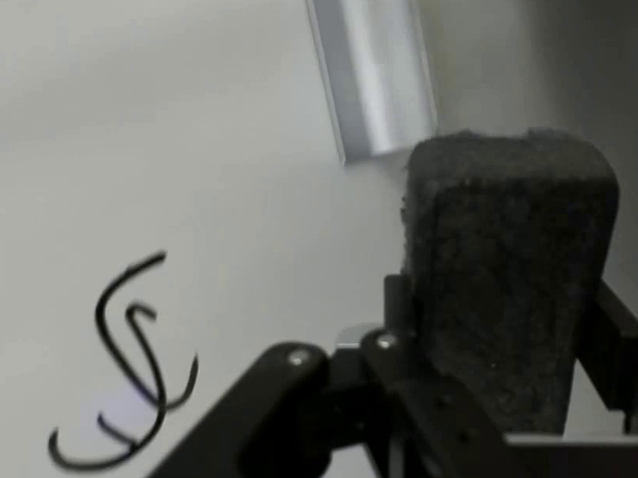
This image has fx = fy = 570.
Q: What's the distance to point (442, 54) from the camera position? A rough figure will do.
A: about 44 centimeters
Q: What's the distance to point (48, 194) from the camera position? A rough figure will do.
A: about 28 centimeters
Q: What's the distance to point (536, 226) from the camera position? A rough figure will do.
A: about 13 centimeters
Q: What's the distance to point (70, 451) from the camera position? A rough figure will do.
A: about 28 centimeters
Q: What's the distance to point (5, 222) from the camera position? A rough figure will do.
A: about 28 centimeters
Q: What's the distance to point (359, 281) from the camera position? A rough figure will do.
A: about 38 centimeters
